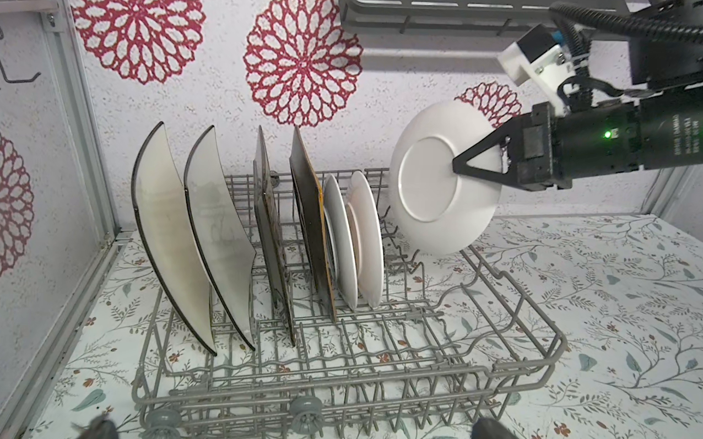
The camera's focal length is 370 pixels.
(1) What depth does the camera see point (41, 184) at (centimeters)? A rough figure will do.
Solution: 49 cm
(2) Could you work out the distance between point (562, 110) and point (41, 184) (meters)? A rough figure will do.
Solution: 0.67 m
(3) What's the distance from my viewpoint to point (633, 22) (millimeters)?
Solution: 319 mm
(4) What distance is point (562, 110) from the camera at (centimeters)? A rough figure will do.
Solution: 40 cm
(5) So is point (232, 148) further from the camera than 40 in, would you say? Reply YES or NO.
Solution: NO
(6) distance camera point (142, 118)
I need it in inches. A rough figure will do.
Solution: 24 in
